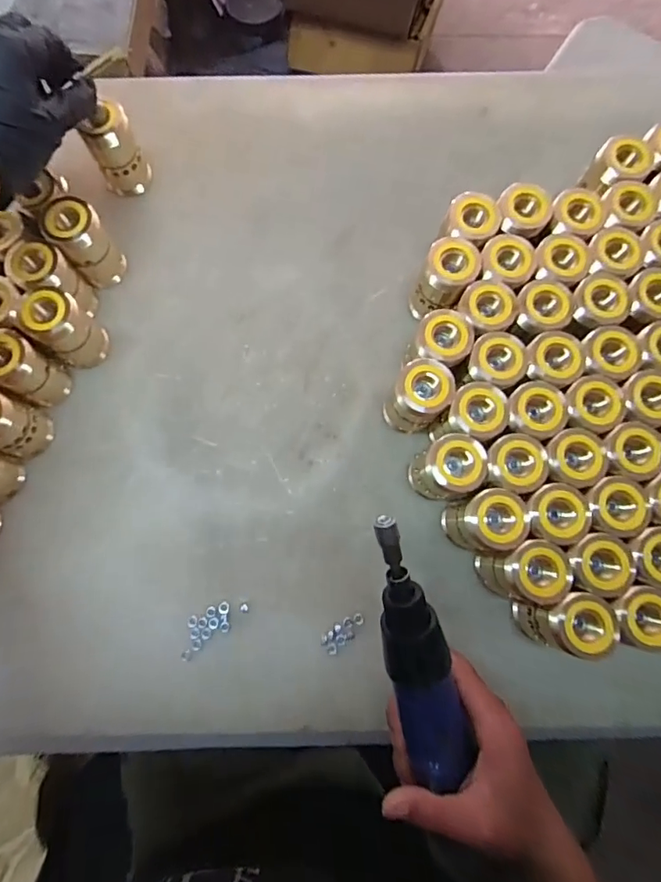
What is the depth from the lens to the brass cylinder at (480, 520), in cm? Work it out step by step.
Edge pixels: (441, 520), (528, 520)
Physical size across the line of sight ≈ 6.5 cm
Apparent size = 528 - 441 = 87 px
Focal length ≈ 490 px
Depth = focal length × physical size / apparent size = 490 × 6.5 / 87 = 36.6 cm
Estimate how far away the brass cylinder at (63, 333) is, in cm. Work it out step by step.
Edge pixels: (21, 296), (105, 358)
Physical size across the line of sight ≈ 8.4 cm
Apparent size = √((105 - 21)² + (358 - 296)²) = 104 px
Depth = focal length × physical size / apparent size = 490 × 8.4 / 104 = 39.6 cm
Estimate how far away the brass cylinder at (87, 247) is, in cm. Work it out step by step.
Edge pixels: (48, 203), (122, 279)
Physical size across the line of sight ≈ 8.8 cm
Apparent size = √((122 - 48)² + (279 - 203)²) = 106 px
Depth = focal length × physical size / apparent size = 490 × 8.8 / 106 = 40.7 cm
